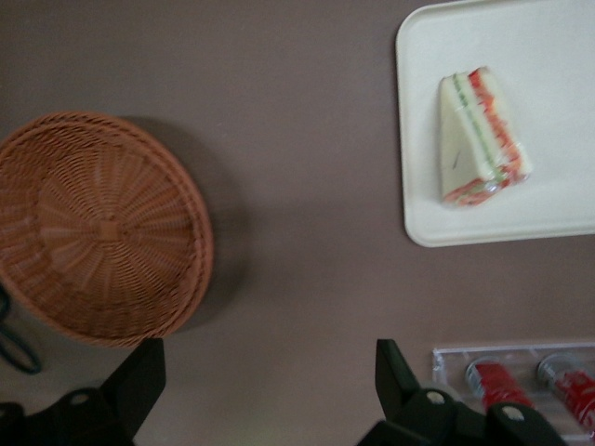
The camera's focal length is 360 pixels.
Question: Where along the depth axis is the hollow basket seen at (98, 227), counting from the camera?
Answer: about 465 millimetres

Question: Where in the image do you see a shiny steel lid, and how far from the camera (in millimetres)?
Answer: no shiny steel lid in view

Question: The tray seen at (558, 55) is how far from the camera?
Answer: about 384 millimetres

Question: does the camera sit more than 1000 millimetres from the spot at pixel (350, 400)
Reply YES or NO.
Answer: NO

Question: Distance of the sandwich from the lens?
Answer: about 359 millimetres

